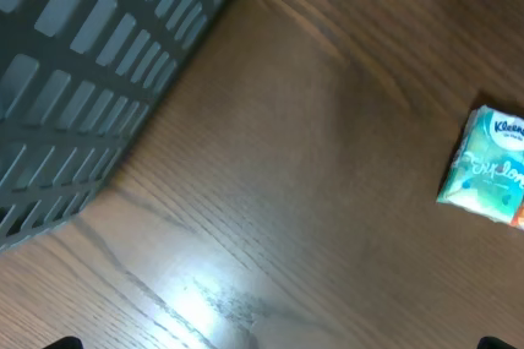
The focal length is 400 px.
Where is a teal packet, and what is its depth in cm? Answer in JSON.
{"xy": [505, 141], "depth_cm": 28.1}
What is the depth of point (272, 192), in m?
0.323
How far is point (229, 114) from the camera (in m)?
0.317
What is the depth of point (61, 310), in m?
0.342
